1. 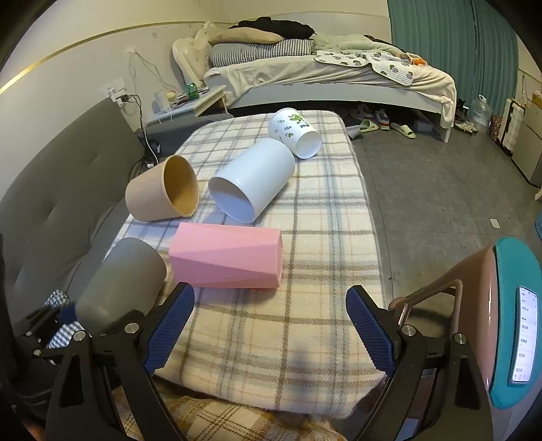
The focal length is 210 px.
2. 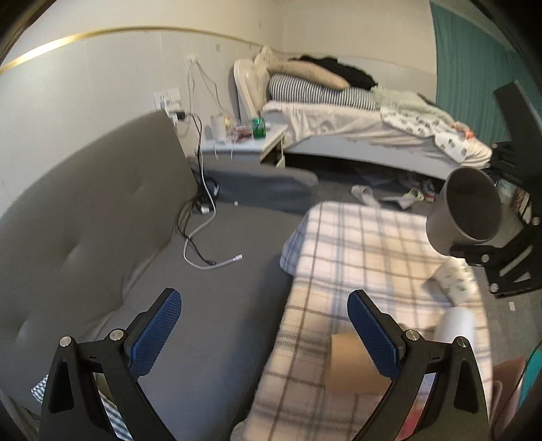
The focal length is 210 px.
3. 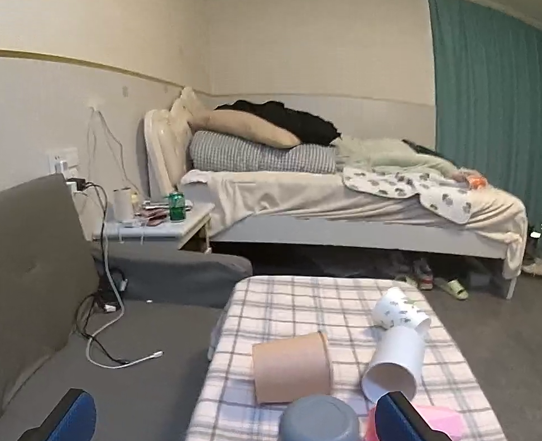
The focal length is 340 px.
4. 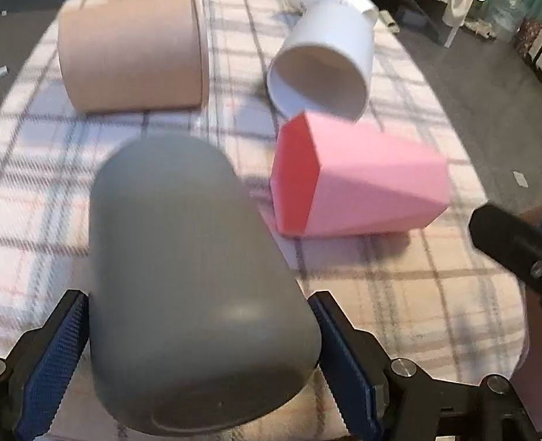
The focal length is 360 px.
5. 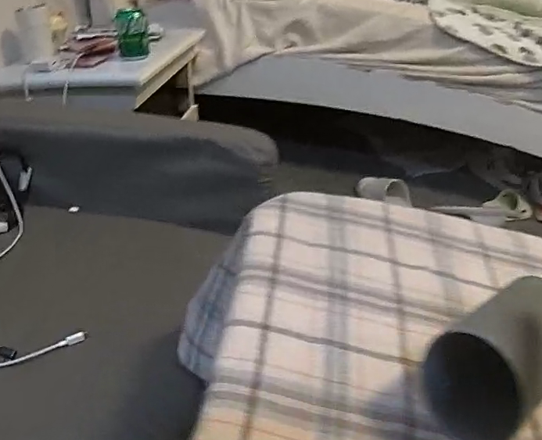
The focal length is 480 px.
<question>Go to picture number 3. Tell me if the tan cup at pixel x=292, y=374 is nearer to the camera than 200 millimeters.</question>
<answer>No</answer>
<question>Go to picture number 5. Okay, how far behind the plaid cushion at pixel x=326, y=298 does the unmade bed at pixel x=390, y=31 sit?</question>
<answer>966 millimeters</answer>
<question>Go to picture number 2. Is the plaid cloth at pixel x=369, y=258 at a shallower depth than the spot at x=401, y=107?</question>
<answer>Yes</answer>
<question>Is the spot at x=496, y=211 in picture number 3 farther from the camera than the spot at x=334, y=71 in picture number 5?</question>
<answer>Yes</answer>
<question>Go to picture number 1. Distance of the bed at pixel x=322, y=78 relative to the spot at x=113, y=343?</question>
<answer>1580 millimeters</answer>
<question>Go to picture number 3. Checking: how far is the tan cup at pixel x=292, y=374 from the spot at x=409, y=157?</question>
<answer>2068 millimeters</answer>
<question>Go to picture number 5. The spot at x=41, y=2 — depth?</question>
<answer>1104 millimeters</answer>
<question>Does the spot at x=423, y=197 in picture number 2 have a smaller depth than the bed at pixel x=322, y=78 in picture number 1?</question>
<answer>No</answer>
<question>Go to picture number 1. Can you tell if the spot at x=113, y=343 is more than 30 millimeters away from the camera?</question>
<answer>Yes</answer>
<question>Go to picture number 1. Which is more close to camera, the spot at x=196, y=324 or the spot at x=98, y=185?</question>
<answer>The spot at x=196, y=324</answer>
